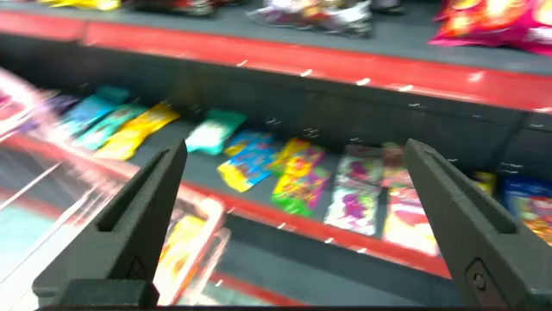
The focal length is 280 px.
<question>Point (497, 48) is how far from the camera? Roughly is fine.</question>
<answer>42 centimeters</answer>
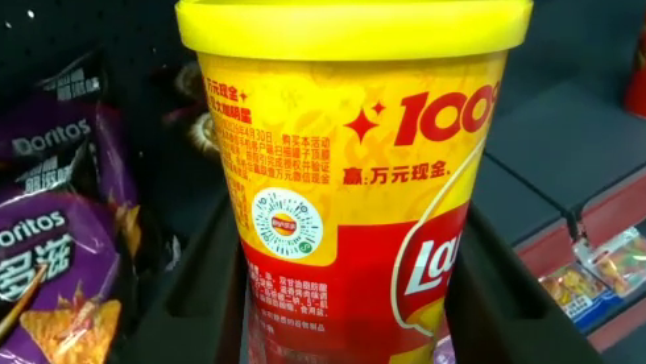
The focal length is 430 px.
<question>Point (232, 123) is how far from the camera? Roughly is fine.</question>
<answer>7 centimeters</answer>
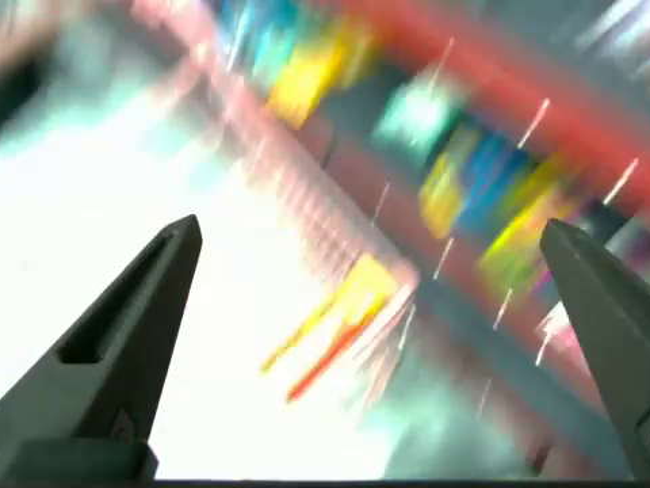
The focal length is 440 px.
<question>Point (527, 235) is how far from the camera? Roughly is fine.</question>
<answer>72 centimeters</answer>
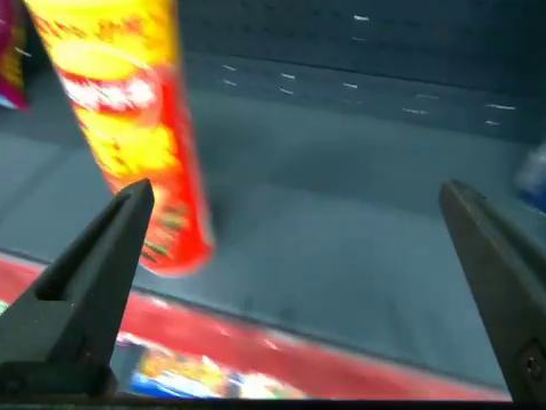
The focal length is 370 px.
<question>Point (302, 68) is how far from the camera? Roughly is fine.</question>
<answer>44 centimeters</answer>
